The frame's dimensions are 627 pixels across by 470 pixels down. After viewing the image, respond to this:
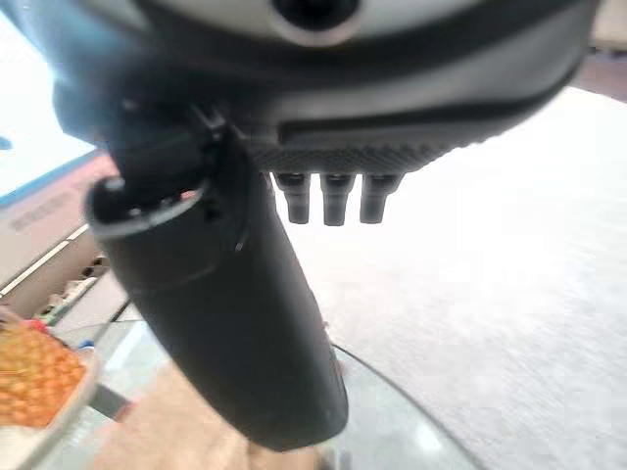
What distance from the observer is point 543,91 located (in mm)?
52

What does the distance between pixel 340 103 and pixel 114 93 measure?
0.038m

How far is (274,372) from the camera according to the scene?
0.259ft

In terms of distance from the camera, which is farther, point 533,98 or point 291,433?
point 291,433

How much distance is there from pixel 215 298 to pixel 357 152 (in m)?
0.046

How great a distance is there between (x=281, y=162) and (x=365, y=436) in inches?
6.19

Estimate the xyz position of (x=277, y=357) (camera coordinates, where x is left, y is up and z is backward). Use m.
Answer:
(0.009, -0.030, -0.077)

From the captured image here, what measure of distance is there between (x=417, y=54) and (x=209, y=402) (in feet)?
0.308

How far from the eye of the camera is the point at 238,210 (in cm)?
6.0

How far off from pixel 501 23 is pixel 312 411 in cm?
10.3

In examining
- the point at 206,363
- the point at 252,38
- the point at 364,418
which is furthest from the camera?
the point at 364,418

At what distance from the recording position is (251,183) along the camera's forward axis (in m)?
0.063

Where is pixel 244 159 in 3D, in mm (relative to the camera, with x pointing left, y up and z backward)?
(14, 18, -61)

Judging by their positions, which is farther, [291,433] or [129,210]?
[291,433]

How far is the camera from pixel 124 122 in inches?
1.99

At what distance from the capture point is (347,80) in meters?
0.048

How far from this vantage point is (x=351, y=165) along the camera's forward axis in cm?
7.7

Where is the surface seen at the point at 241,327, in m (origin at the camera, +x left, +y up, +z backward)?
(0.017, -0.019, -0.068)

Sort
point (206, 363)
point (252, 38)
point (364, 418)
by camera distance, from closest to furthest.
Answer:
point (252, 38), point (206, 363), point (364, 418)

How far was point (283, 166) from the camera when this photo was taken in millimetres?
73

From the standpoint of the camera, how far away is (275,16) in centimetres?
4.3

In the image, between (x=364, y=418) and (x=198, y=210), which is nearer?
(x=198, y=210)

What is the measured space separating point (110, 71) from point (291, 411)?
9.1 centimetres
